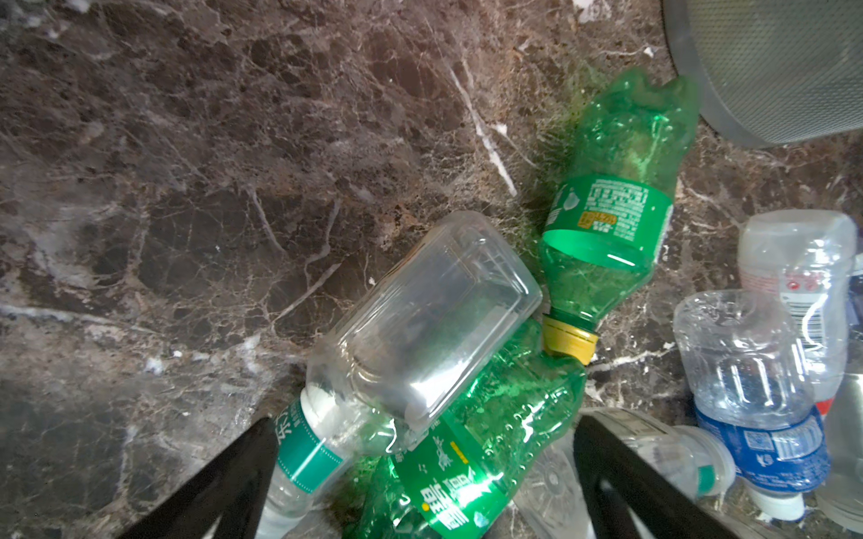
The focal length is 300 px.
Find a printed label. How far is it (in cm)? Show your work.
Position in the image: (307, 461)
Edges: (277, 416), (323, 480)
Span in pixels = √((323 − 277)² + (480 − 416)²) = 79 px
Physical span ≈ 3.3 cm
Depth = focal length × physical span ÷ span in pixels = 300 × 3.3 ÷ 79 = 12.5 cm
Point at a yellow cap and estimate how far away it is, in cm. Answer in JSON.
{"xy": [564, 339], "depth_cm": 16.9}
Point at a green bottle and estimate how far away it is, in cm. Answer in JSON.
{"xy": [609, 214], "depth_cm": 15.8}
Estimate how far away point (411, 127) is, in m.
0.184
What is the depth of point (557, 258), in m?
0.178
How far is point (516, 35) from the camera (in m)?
0.201
